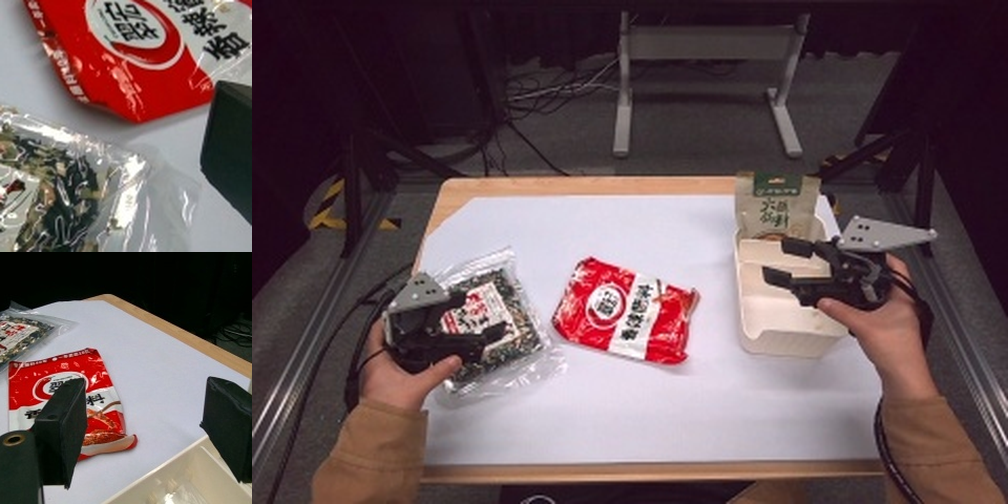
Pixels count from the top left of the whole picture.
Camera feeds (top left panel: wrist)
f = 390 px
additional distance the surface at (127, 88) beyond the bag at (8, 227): 2.8 inches
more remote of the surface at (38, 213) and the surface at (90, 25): The surface at (90, 25)
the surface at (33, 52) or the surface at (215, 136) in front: The surface at (215, 136)
